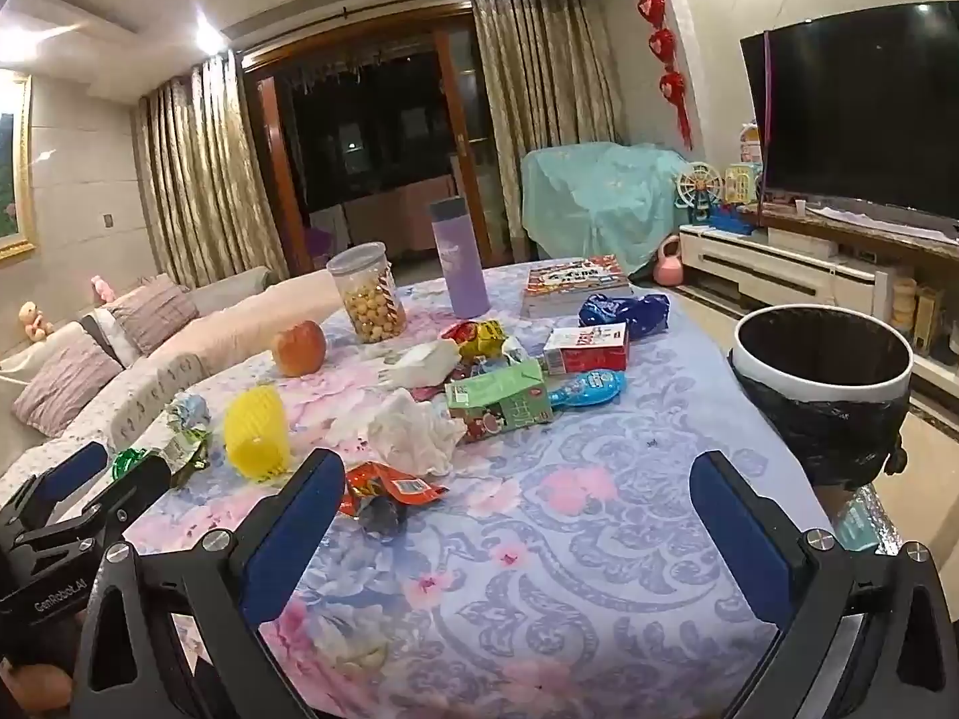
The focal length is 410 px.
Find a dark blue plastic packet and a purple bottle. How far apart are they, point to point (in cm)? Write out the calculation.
Dark blue plastic packet: pixel (642, 315), depth ≈ 45.5 cm
Purple bottle: pixel (452, 228), depth ≈ 61.8 cm
Difference across the image ≈ 28.0 cm
Depth difference = 61.8 - 45.5 = 16.3 cm
Total distance = sqrt(difference across the image^2 + depth difference^2) = sqrt(28.0^2 + 16.3^2) = 32.4 cm
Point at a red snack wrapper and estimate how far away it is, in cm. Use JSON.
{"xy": [370, 479], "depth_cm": 25.7}
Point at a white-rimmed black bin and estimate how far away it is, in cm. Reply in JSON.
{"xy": [828, 373], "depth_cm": 39.2}
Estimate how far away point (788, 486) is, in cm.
21.8
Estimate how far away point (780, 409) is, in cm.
28.1
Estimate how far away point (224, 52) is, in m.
1.832
